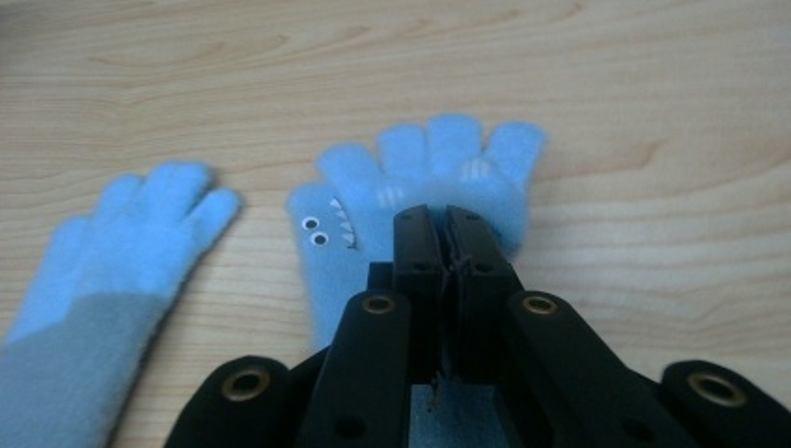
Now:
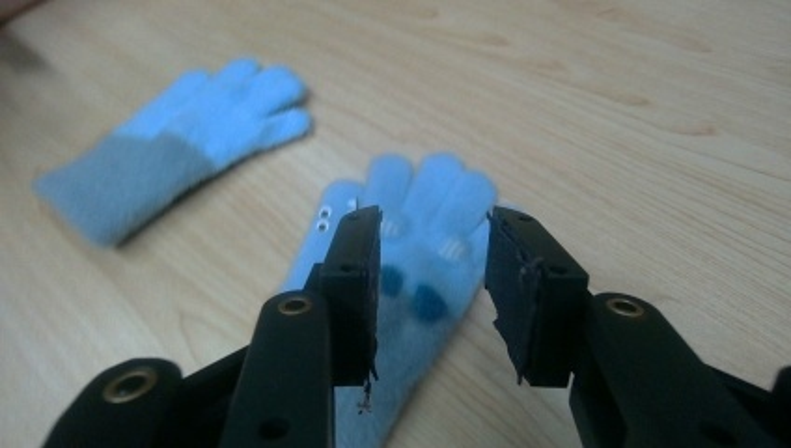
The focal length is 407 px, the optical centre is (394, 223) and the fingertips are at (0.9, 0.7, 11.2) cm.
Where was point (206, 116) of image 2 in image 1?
[117, 255]
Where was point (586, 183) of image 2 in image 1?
[525, 96]
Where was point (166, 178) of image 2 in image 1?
[117, 343]
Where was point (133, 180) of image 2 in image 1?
[73, 372]
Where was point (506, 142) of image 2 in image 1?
[434, 103]
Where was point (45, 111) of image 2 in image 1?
out of view
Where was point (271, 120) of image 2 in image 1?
[194, 215]
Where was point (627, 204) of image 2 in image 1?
[569, 92]
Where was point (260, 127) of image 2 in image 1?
[187, 230]
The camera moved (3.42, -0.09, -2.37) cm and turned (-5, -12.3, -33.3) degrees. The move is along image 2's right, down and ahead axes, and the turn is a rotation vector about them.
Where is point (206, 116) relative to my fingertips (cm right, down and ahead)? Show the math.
In image 1: (117, 255)
Lens distortion: small
With the camera's turn undone = (117, 255) rotated by (5, 12.3, 33.3) degrees = (257, 101)
Shift in x = 257 − 206 = 51 px
Pixels from centre = 257 − 394 = -137 px
Depth = (focal length × move right − pixels from centre × move ahead) ÷ shift = (407 × 3.42 − (-137) × (-2.37)) ÷ 51 = (1391.94 − 324.69) ÷ 51 = 1067.25 ÷ 51 = 20.9 cm
Right of the camera = (x − centre x) × depth ÷ focal length = (206 − 394) × 20.9 ÷ 407 = -9.7 cm
Down from the camera = (y − centre y) × depth ÷ focal length = (116 − 223) × 20.9 ÷ 407 = -5.5 cm
From the fingertips = (right, down, depth) − fingertips = (-9.7, -5.5, 20.9) − (0.9, 0.7, 11.2) = (-10.6, -6.2, 9.7) cm
Is that point where the fingertips would close? no
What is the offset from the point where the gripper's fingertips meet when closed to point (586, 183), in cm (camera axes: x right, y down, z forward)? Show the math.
In image 1: (525, 96)
Lens distortion: small
With the camera's turn undone = (525, 96) rotated by (5, 12.3, 33.3) degrees = (699, 175)
Shift in x = 699 − 586 = 113 px
Pixels from centre = 699 − 394 = 305 px
Depth = (focal length × move right − pixels from centre × move ahead) ÷ shift = (407 × 3.42 − 305 × (-2.37)) ÷ 113 = (1391.94 − (-722.85)) ÷ 113 = 2114.79 ÷ 113 = 18.7 cm
Right of the camera = (x − centre x) × depth ÷ focal length = (586 − 394) × 18.7 ÷ 407 = 8.8 cm
Down from the camera = (y − centre y) × depth ÷ focal length = (183 − 223) × 18.7 ÷ 407 = -1.8 cm
From the fingertips = (right, down, depth) − fingertips = (8.8, -1.8, 18.7) − (0.9, 0.7, 11.2) = (7.9, -2.5, 7.5) cm
Is that point where the fingertips would close? no
